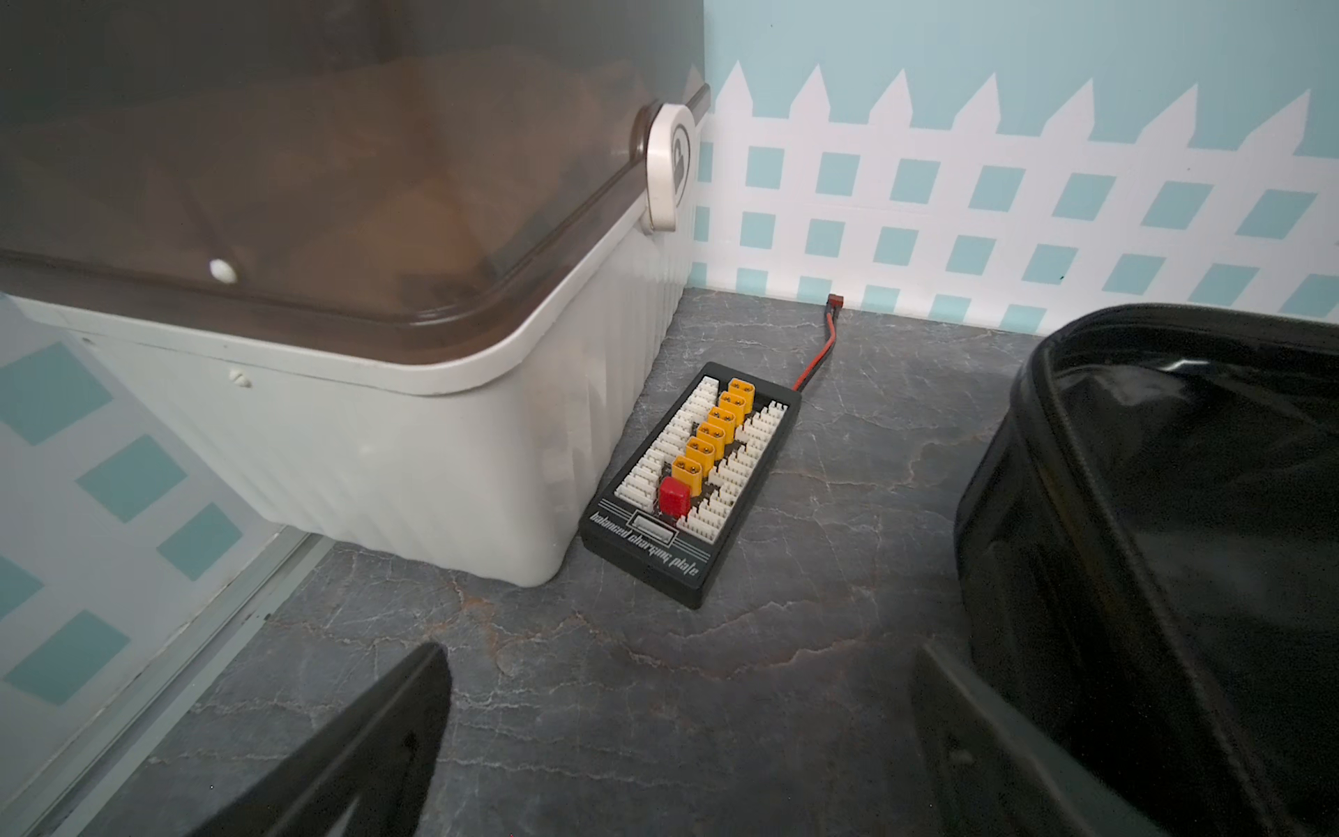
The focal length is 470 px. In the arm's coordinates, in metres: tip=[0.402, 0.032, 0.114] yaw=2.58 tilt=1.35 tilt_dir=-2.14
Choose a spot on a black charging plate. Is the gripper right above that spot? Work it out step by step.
Black charging plate: at (690, 484)
Going straight down, the gripper lands at: (666, 811)
Gap right in the picture: about 0.010 m
Gap up in the picture: about 0.116 m
Picture right, in the arm's axes = (cos(yaw), sin(yaw)) = (cos(2.58), sin(2.58)) = (-0.846, 0.533)
Picture up, in the arm's axes = (-sin(yaw), cos(yaw)) = (-0.533, -0.846)
Move = gap right * picture right + gap up * picture up = 0.010 * (-0.846, 0.533) + 0.116 * (-0.533, -0.846) = (-0.070, -0.093) m
Goal = tip + move = (0.402, 0.032) + (-0.070, -0.093) = (0.332, -0.061) m
Distance to move = sqrt((-0.070)^2 + (-0.093)^2) = 0.116 m
Lined up (within 0.02 m)? 0.116 >= 0.02, so no
